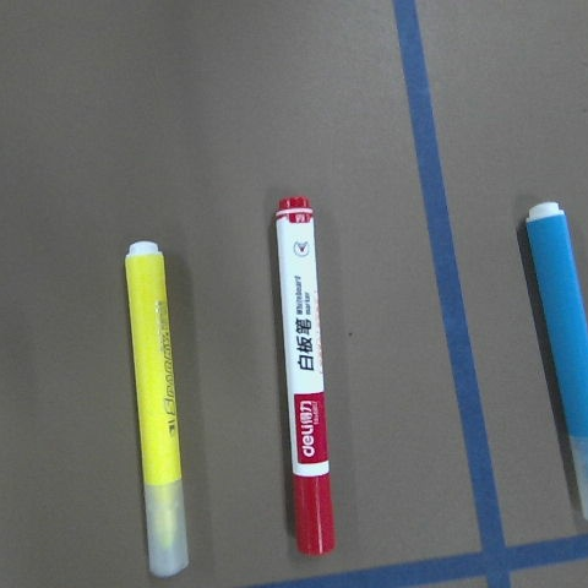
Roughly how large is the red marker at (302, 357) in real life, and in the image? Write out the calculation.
Physical size ≈ 14.5 cm
Opposite edges: (292, 196), (316, 554)
Apparent size = √((316 − 292)² + (554 − 196)²) = 359 px
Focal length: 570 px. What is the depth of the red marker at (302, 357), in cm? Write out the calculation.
Distance from the camera = focal length × physical size / apparent size = 570 × 14.5 / 359 = 23.0 cm
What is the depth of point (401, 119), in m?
0.251
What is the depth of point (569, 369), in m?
0.236
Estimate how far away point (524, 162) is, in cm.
25.1
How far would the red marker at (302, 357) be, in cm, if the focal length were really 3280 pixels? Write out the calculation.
Distance from the camera = focal length × physical size / apparent size = 3280 × 14.5 / 359 = 132.5 cm
